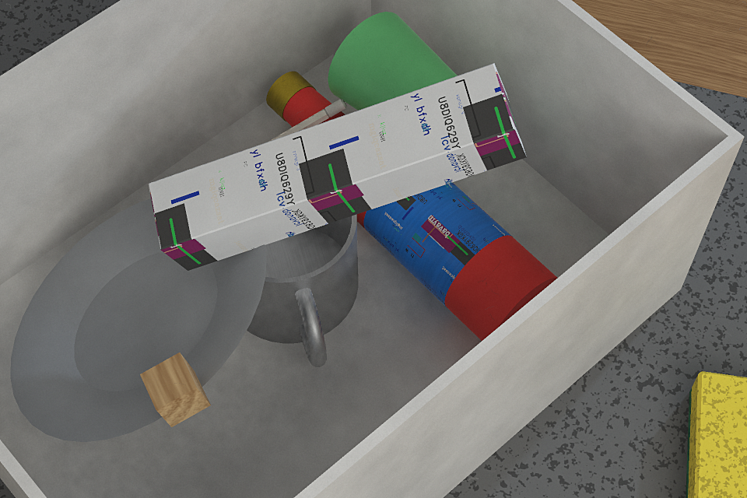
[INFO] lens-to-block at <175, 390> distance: 67.3cm
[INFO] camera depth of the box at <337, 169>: 70.3cm
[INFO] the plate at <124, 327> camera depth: 76.8cm
